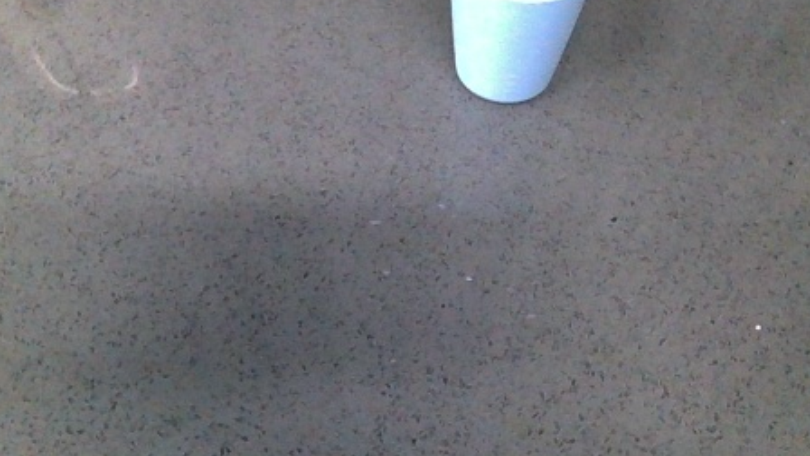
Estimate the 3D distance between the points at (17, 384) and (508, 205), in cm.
24.4
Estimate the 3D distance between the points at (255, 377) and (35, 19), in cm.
29.8
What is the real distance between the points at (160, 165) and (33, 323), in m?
0.101
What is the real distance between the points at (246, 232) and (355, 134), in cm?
8.5
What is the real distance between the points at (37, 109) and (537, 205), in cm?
29.1
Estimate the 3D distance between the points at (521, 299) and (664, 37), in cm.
22.5
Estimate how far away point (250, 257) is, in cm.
34.8
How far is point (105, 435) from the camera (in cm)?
29.5
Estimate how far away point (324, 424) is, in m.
0.300
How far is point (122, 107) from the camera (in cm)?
41.2
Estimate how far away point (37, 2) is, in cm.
47.9
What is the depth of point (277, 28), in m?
0.460
